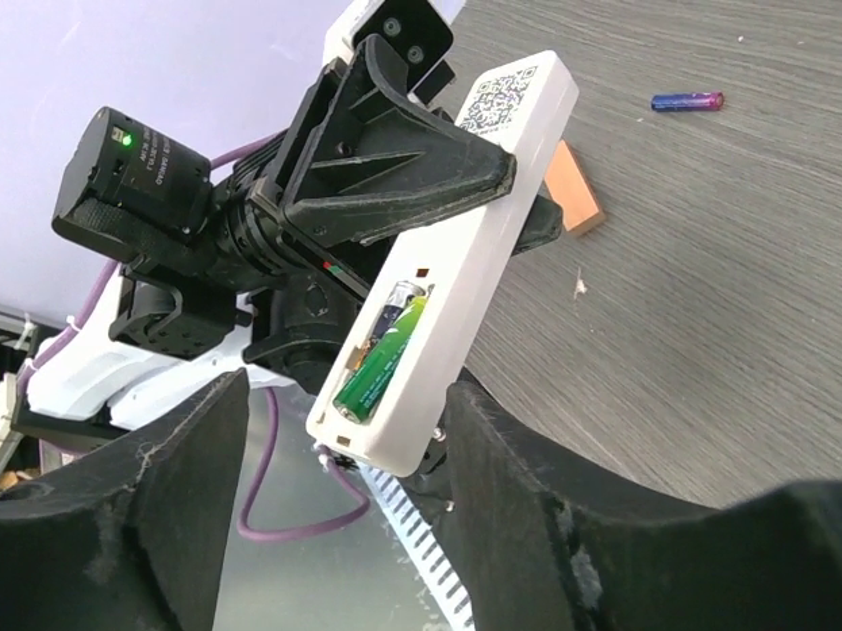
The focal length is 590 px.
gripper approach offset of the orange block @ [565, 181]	11 inches
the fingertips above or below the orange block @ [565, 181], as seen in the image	below
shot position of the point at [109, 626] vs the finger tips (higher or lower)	lower
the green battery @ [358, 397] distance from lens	7 inches
